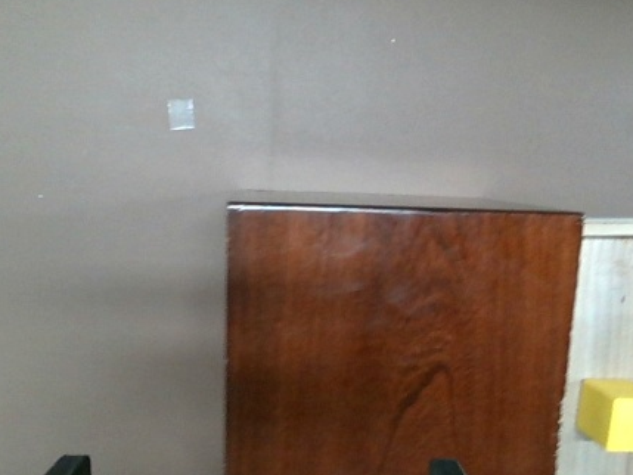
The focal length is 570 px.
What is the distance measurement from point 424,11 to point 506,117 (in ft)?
0.463

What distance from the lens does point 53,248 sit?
0.581 metres

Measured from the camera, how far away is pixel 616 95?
0.630 metres

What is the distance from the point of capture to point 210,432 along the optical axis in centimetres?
61.9

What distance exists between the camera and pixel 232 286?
15.59 inches

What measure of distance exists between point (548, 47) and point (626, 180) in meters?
0.171

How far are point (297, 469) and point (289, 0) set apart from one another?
1.448 ft

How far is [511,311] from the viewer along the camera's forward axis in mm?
421

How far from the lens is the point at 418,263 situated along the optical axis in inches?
16.09

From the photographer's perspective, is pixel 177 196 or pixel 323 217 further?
pixel 177 196

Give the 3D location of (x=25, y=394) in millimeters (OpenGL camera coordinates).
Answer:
(-311, -168, -593)

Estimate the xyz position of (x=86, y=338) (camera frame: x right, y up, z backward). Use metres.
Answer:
(-0.244, -0.107, -0.594)

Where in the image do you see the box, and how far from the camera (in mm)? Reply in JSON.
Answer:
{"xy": [403, 397], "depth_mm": 419}

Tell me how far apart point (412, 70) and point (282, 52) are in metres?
0.136

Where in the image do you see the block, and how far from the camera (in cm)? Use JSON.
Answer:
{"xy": [620, 415], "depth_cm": 49.3}

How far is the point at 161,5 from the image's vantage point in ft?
1.860

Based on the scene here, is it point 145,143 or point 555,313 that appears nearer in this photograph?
point 555,313

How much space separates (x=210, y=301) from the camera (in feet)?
1.985

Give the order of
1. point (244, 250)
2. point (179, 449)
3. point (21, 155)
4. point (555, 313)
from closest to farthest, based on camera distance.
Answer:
point (244, 250), point (555, 313), point (21, 155), point (179, 449)
